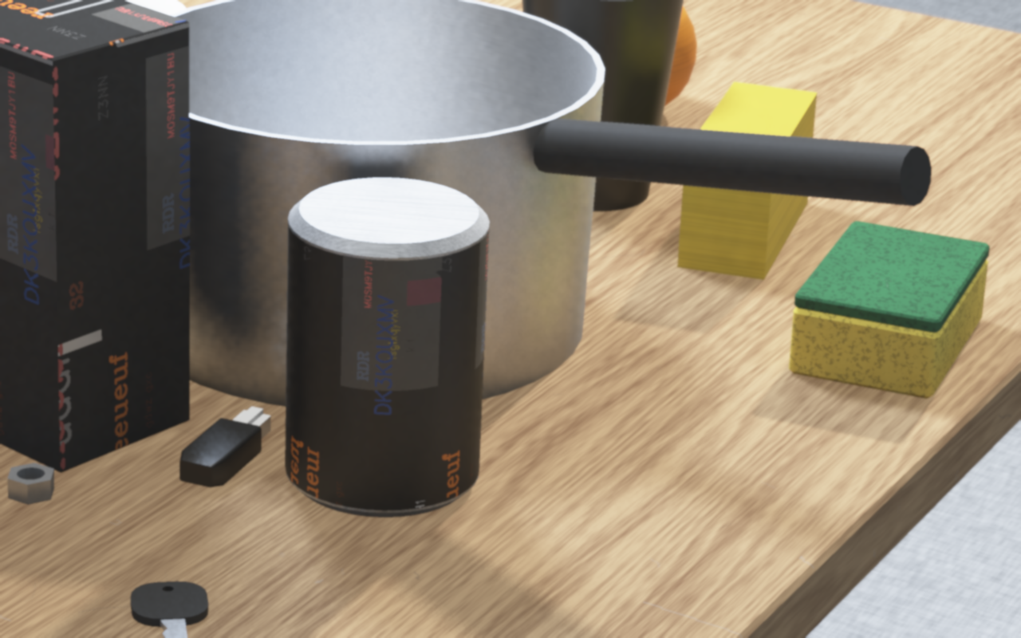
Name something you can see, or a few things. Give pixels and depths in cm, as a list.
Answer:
- nut (30,483): 113.0 cm
- key (169,606): 106.0 cm

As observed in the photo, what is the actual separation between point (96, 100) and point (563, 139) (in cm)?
18.9

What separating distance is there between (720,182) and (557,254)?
109mm

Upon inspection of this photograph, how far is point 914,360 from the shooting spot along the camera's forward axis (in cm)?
124.6

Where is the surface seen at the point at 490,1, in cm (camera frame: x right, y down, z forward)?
(-1.1, -18.0, 172.8)

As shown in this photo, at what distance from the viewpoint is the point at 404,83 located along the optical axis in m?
1.365

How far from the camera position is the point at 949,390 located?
1.262 metres

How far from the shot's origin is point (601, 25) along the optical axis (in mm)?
1386

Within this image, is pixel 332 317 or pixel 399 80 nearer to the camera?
pixel 332 317

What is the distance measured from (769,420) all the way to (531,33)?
214 mm

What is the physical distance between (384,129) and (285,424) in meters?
0.213

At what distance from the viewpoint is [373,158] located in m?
1.173

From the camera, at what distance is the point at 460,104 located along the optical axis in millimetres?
1361

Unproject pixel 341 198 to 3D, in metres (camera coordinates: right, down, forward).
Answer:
(-0.062, -0.044, 1.130)

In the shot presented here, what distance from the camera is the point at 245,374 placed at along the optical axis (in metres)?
1.222

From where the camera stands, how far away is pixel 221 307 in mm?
1215

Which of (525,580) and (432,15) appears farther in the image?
(432,15)
